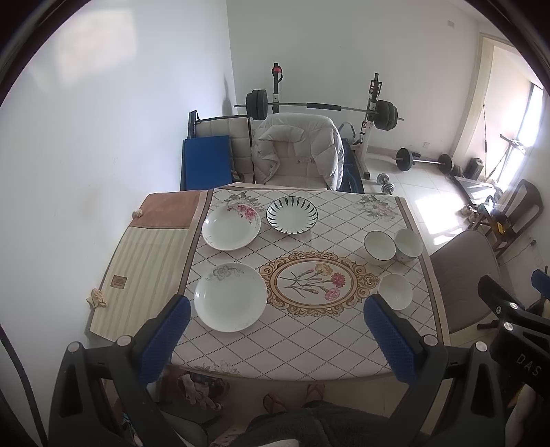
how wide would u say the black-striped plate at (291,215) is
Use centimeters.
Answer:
18.5
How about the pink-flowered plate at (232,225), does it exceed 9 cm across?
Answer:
yes
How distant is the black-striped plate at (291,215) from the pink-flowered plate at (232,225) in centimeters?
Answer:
22.0
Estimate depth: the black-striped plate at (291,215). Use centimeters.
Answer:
77.3
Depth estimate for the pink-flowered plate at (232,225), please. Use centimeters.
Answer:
75.0
